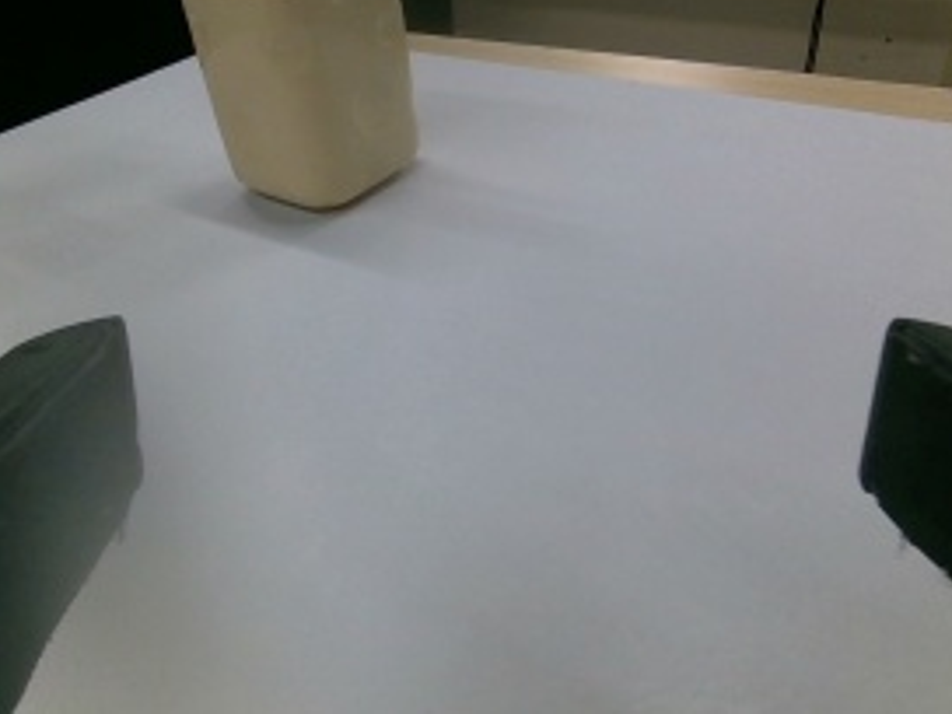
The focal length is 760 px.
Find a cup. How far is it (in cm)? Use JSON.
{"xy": [292, 12], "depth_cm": 32.3}
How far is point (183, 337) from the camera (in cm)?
31.1
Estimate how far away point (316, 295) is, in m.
0.323
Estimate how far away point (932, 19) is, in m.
1.251
